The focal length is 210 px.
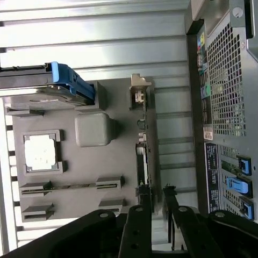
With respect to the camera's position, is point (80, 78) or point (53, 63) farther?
point (80, 78)

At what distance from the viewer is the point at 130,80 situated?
0.32m

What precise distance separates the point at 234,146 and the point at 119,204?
0.18 metres

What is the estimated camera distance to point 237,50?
0.18 meters

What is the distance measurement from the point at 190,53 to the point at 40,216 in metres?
0.32

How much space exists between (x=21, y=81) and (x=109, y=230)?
14.2cm

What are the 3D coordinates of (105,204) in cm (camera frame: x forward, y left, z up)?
(31.2, 3.5, -11.0)

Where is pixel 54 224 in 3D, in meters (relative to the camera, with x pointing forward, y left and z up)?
(0.339, 0.117, -0.151)

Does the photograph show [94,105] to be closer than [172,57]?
Yes

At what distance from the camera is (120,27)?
0.33 m

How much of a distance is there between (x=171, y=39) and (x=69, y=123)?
202 mm

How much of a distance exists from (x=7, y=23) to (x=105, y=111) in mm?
204

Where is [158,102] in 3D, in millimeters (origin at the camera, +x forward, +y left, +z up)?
(326, -46, 40)

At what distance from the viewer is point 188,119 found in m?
0.32

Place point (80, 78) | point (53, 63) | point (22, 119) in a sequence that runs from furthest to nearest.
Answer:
point (22, 119)
point (80, 78)
point (53, 63)

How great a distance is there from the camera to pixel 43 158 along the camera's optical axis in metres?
0.32

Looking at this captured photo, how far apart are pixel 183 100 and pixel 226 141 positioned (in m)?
0.12

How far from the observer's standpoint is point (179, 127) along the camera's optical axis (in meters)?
0.32

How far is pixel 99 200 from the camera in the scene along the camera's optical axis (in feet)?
1.07

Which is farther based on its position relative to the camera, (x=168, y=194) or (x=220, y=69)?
(x=220, y=69)

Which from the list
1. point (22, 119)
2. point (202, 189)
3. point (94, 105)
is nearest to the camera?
point (94, 105)

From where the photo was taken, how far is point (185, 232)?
0.276 feet

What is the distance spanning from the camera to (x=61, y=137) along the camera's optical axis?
321 millimetres
